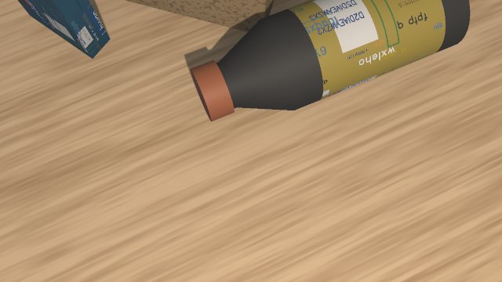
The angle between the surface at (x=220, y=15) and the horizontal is 90 deg.
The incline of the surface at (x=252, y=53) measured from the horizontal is 26 deg.
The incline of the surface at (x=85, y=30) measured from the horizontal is 90 deg.
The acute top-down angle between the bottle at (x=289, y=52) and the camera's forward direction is 63 deg.
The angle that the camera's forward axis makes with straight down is 17 deg.
